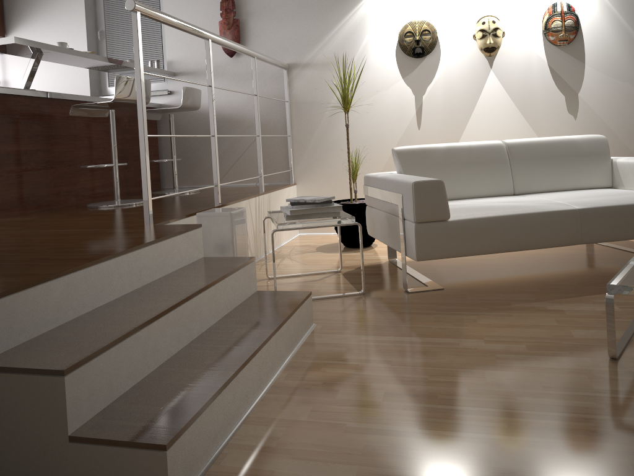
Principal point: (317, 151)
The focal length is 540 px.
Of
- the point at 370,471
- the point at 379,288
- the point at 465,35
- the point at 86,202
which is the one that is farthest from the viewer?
the point at 465,35

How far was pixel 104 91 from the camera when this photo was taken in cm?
537

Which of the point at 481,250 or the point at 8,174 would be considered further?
the point at 8,174

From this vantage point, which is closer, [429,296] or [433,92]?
[429,296]

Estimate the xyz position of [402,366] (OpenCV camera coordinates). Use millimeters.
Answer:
(294, 742, 1870)

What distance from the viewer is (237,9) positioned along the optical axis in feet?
15.9

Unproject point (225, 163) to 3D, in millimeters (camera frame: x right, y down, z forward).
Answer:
(-833, 110, 4913)

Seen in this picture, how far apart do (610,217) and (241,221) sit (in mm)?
1892

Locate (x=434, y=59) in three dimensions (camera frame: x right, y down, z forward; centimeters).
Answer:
(96, -74, 442)

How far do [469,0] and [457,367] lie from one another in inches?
128

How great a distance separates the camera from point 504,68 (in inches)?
169

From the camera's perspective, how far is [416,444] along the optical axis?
4.57ft

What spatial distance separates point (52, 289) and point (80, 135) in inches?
105

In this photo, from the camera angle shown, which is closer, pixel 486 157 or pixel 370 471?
pixel 370 471

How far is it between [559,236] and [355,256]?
1.40 metres

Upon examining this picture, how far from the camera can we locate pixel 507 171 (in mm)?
3368

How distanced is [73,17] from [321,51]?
253cm

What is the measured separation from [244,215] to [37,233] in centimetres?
96

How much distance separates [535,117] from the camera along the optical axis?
423cm

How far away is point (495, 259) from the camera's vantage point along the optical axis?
3386mm

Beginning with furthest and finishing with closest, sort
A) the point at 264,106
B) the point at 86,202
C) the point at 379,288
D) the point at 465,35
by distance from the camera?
the point at 264,106 → the point at 465,35 → the point at 86,202 → the point at 379,288

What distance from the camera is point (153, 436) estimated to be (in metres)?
1.21

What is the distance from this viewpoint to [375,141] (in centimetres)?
456
